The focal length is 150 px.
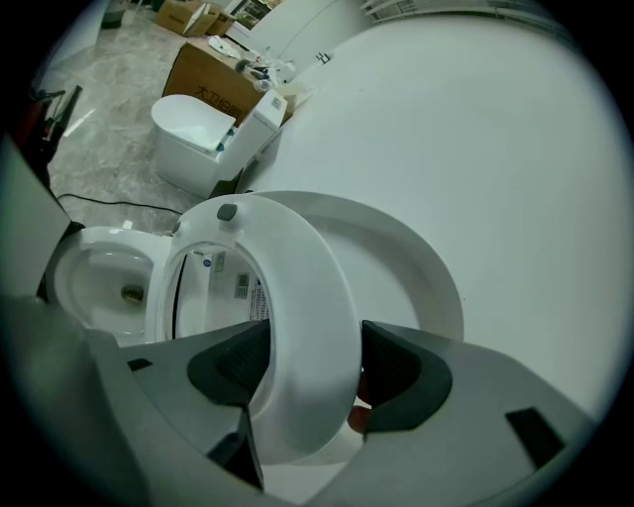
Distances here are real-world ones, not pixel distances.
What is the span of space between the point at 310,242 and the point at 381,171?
9.86 inches

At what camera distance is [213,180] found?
27.39 inches

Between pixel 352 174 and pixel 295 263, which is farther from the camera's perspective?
pixel 352 174

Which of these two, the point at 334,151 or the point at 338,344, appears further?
the point at 334,151

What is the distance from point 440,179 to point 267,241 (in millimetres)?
258

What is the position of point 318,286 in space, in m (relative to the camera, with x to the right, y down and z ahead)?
(0.001, 0.019, 0.077)

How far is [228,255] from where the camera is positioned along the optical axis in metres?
0.312

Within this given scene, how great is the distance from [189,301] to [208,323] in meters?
0.080

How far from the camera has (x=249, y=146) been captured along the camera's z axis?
53.6cm

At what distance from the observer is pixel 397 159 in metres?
0.232

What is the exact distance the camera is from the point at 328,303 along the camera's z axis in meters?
0.074

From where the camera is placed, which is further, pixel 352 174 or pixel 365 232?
pixel 352 174

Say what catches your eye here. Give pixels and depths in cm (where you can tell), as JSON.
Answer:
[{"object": "bowl", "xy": [104, 277]}, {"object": "white toilet seat", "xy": [297, 286], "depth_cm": 7.9}]

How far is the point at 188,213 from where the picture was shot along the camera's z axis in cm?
11.1

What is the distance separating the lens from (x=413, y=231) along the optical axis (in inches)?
5.12

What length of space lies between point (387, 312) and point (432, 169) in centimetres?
23.0

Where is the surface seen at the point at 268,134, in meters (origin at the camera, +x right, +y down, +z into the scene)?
(-0.192, -0.474, 0.498)

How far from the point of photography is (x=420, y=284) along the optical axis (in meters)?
0.134
